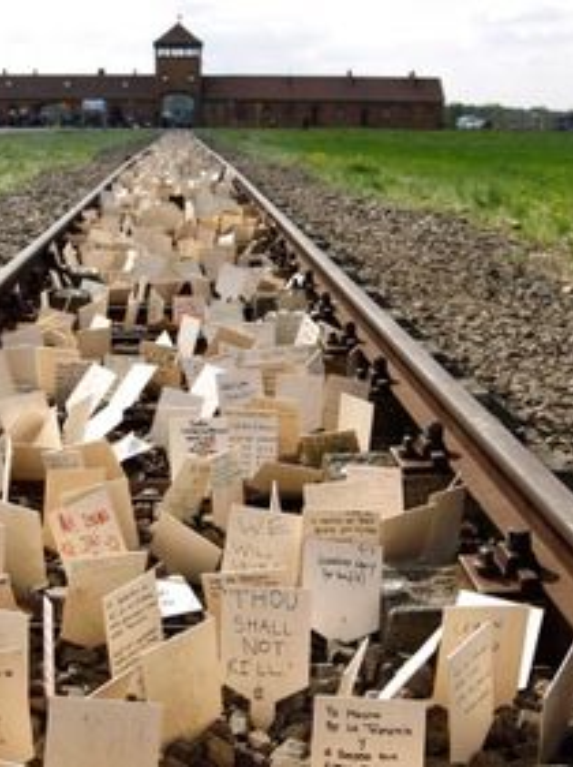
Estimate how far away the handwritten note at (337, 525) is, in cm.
267.8
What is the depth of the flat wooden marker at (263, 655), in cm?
223.0
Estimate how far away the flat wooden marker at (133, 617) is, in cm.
228.1
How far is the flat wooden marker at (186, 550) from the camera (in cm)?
278.7
